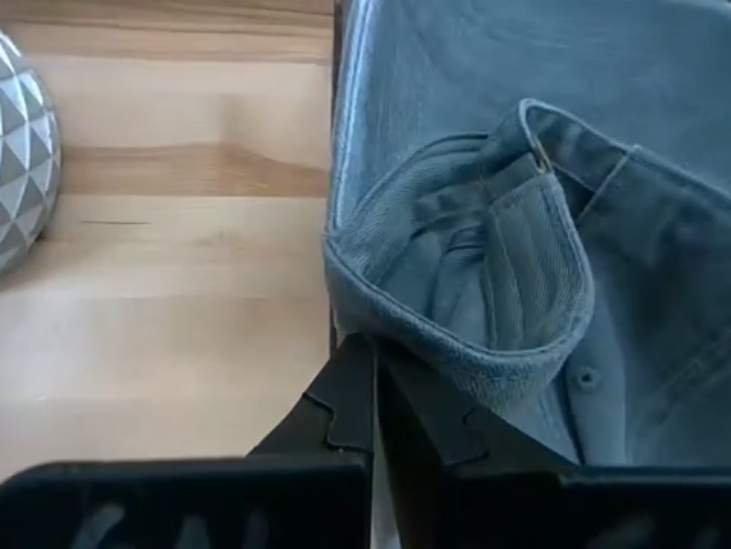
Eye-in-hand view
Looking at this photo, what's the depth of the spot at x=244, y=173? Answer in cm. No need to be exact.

Roughly 22 centimeters

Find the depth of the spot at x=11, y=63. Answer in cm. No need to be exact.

Roughly 16 centimeters

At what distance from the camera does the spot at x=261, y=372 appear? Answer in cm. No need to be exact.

Roughly 22 centimeters

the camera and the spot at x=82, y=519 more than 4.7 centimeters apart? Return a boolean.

False

